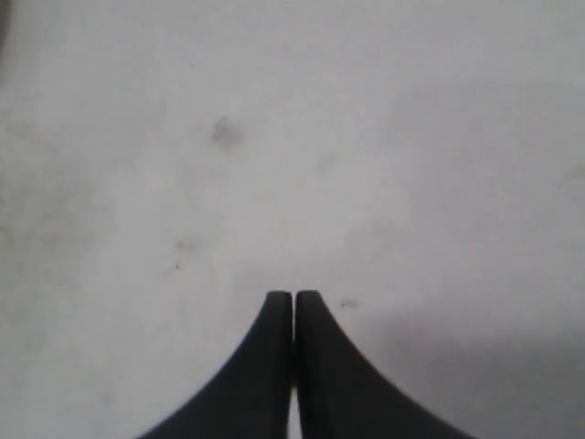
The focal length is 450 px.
Operator: Depth of the point at (133,193) from the viewer in centimetres?
Robot: ~22.8 centimeters
Operator: Depth of the point at (86,134) from the viewer in centimetres?
Robot: ~25.6 centimeters
Operator: Depth of the point at (145,240) from the viewer in centimetres?
Robot: ~21.3 centimeters
Operator: Depth of the point at (345,416) from the viewer in centimetres?
Robot: ~6.4 centimeters
Operator: Depth of the point at (422,142) from the viewer in centimetres?
Robot: ~20.2 centimeters
